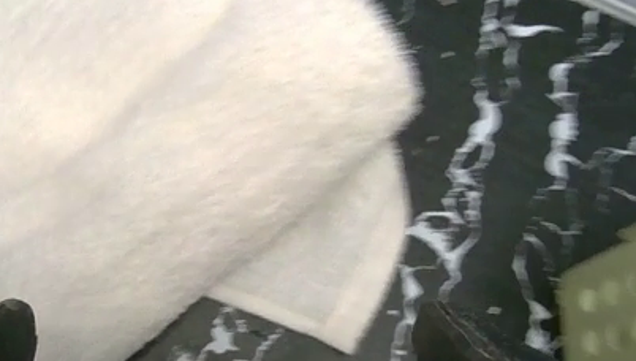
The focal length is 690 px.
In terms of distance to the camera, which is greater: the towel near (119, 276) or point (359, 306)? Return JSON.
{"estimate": "point (359, 306)"}
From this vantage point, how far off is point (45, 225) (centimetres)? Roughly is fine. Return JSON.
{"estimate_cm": 21}
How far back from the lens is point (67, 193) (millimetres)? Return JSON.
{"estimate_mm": 215}
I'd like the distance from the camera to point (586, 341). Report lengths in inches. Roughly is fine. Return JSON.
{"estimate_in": 10}
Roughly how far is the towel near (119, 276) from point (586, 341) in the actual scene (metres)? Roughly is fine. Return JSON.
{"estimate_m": 0.16}
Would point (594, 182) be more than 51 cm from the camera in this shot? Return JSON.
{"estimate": false}
